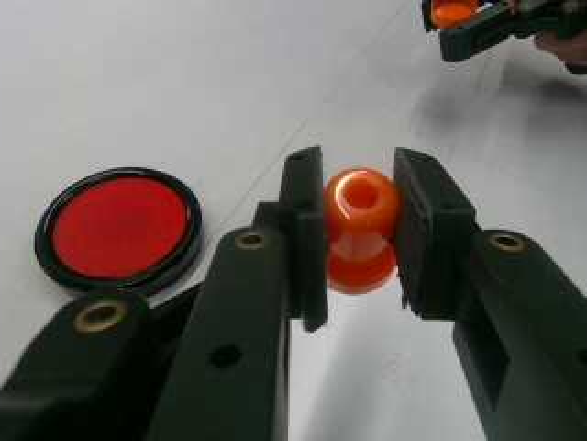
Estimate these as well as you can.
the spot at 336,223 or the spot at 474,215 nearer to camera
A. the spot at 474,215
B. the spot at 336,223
A.

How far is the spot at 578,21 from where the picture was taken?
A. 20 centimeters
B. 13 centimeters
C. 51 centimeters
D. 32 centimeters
A.

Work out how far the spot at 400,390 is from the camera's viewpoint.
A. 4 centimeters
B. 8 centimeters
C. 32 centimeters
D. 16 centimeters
D.

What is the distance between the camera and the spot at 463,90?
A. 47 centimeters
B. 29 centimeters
B.

